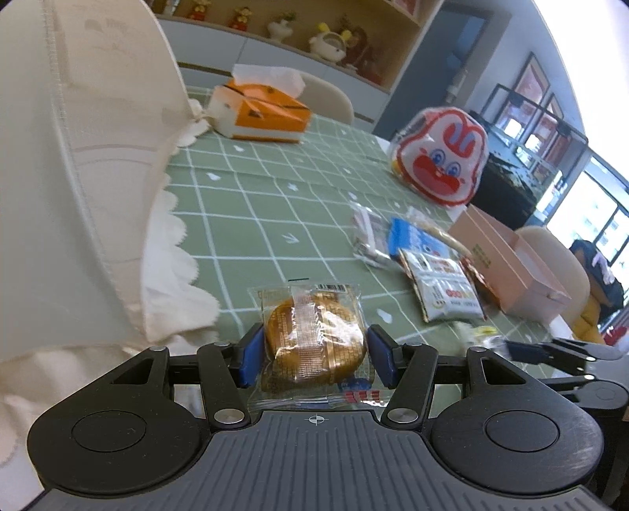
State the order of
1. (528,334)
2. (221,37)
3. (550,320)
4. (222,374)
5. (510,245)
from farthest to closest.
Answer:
(221,37) → (510,245) → (550,320) → (528,334) → (222,374)

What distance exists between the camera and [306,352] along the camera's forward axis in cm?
12.6

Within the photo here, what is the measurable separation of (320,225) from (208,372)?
0.245 meters

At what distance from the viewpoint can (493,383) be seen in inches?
2.95

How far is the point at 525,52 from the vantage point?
1749 millimetres

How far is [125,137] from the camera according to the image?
28.5 centimetres

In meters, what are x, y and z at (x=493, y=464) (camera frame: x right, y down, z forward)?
(0.035, 0.040, 0.039)

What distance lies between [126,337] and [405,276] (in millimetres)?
266

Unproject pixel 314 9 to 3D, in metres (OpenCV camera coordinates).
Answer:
(-0.004, -1.337, 1.146)

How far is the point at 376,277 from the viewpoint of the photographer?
0.280m

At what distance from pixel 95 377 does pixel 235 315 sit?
0.095 m

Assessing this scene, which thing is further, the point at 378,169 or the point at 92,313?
the point at 378,169

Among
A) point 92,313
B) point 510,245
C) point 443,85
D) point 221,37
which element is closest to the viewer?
point 92,313

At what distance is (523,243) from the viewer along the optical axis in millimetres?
521

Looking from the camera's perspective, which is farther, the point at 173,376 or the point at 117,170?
the point at 117,170

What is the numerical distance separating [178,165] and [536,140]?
396.1cm

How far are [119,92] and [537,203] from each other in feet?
7.936

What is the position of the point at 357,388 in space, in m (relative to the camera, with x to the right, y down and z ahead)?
(0.019, 0.059, 0.124)

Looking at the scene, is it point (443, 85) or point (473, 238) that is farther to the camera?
point (443, 85)

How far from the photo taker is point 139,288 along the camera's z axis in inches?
5.87

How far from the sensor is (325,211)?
0.341 metres

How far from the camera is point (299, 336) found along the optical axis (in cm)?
13.2

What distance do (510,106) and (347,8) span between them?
205.6 cm
